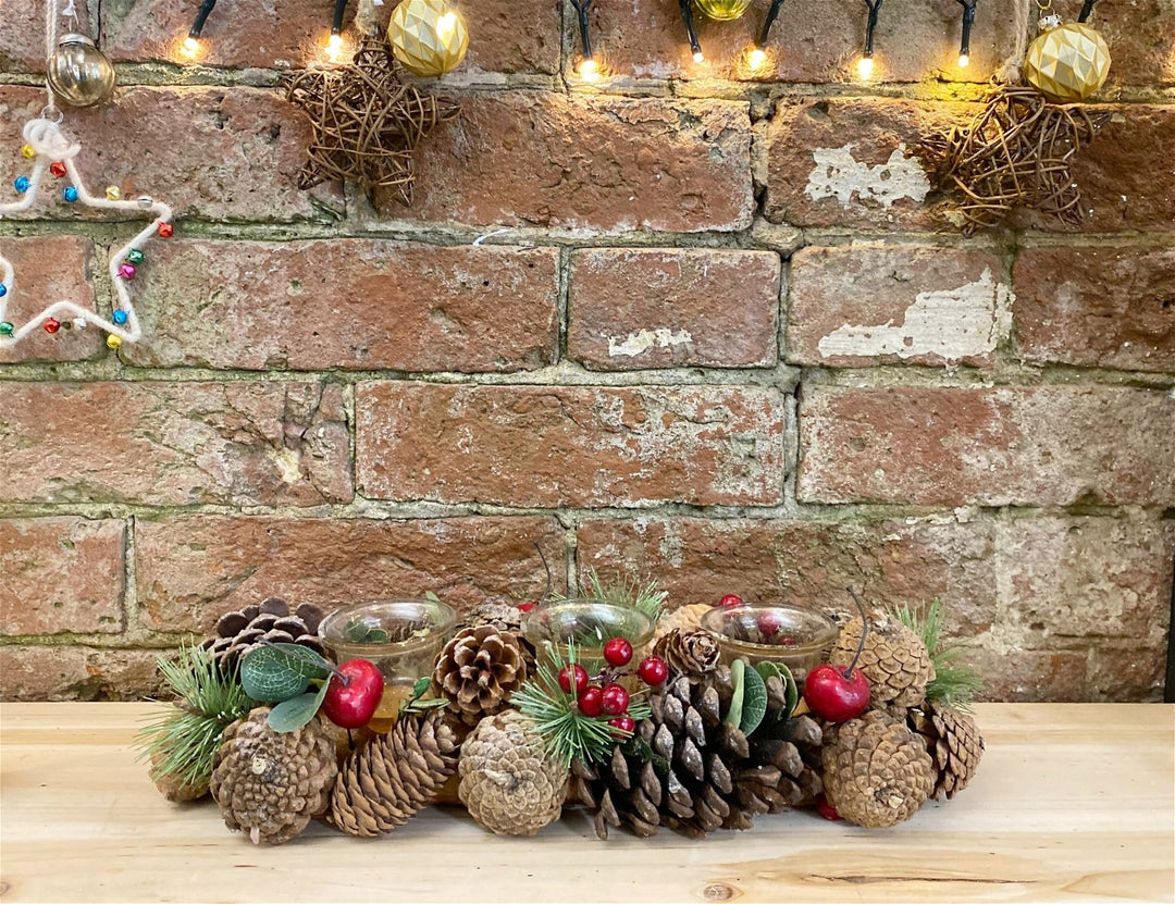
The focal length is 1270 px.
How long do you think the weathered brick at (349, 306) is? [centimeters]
21.8
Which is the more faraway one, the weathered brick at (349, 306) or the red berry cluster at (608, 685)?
weathered brick
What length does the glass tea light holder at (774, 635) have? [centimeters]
6.3
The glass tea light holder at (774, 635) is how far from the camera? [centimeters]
60.3
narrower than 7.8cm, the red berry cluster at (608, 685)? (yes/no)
yes
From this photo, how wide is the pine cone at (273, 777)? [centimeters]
5.1
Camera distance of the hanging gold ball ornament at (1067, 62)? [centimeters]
62.2
